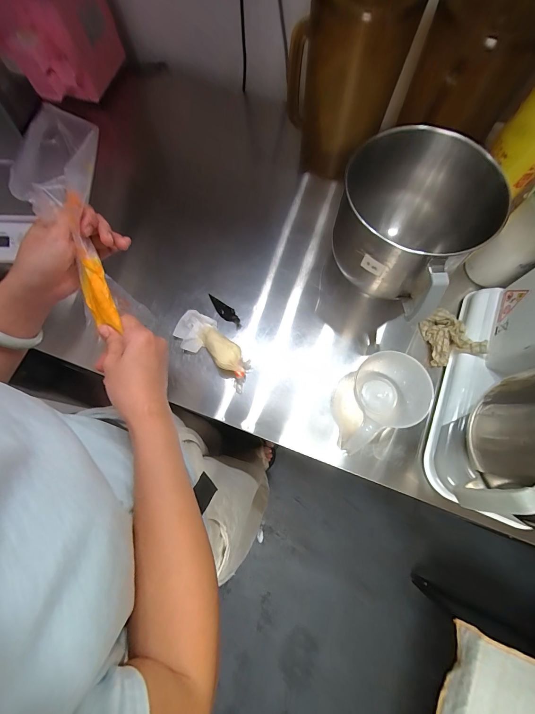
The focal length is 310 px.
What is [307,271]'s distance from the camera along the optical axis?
0.64m

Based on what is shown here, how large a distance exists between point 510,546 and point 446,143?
145.4cm

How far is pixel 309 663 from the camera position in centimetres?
117.9

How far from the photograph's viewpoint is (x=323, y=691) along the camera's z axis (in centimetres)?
116.0

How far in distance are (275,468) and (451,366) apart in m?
0.91

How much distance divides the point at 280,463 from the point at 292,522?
239mm

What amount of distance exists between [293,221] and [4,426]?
2.082ft

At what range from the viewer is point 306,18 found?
1.863 ft

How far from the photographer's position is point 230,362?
54.7cm

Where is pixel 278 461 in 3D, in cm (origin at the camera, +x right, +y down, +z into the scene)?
(4.7, 44.3, 130.6)

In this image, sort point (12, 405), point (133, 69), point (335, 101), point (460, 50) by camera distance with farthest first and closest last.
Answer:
point (133, 69) → point (335, 101) → point (460, 50) → point (12, 405)

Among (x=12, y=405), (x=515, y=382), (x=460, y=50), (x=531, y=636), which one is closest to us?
(x=12, y=405)

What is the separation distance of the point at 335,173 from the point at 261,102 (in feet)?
1.36

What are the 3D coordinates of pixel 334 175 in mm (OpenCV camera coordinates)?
(163, -443, 750)

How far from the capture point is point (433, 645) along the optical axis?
1136 millimetres

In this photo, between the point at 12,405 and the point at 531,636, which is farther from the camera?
the point at 531,636

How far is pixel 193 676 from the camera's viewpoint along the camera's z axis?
20.9cm

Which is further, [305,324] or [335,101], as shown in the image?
[335,101]

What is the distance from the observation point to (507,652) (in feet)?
2.58

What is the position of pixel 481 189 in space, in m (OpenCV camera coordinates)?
(0.317, -0.247, 0.455)

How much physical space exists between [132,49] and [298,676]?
223.0 centimetres

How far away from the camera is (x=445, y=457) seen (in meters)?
0.52

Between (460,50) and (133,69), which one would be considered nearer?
(460,50)
